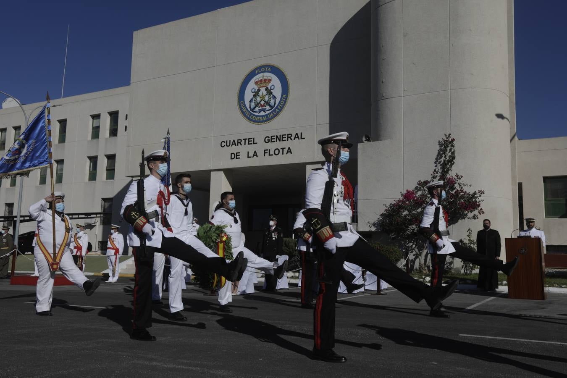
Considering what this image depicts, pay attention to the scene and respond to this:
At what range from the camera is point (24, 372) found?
168 inches

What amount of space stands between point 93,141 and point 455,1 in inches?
1028

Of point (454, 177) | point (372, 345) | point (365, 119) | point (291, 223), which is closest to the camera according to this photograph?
point (372, 345)

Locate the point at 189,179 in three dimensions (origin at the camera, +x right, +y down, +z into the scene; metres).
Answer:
(-1.67, -0.17, 9.45)

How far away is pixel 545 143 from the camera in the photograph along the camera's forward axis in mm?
22109

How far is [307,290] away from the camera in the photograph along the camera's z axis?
10109 mm

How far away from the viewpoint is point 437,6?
19.8 metres

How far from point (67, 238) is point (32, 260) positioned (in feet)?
67.2

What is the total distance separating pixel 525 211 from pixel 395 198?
21.1 ft

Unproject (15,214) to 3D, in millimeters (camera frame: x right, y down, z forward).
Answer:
(-20175, 1912, 40000)

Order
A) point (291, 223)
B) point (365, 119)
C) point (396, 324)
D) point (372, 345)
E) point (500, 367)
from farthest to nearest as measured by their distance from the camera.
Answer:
point (291, 223) > point (365, 119) > point (396, 324) > point (372, 345) > point (500, 367)

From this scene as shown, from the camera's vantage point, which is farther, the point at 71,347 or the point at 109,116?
the point at 109,116

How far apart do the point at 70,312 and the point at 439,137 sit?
1473cm

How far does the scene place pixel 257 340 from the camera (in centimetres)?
585

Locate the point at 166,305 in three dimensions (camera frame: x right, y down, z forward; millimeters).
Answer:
(-2173, 2165, 9875)

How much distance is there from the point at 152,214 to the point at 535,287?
8.71 meters

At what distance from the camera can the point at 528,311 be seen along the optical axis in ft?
30.9

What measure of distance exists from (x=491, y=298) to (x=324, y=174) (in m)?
8.23

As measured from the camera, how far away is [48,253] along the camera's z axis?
8516 millimetres

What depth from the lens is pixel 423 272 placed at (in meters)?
18.8

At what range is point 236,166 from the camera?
25516mm

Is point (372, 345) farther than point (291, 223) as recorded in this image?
No

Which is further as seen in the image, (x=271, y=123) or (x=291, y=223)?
(x=291, y=223)
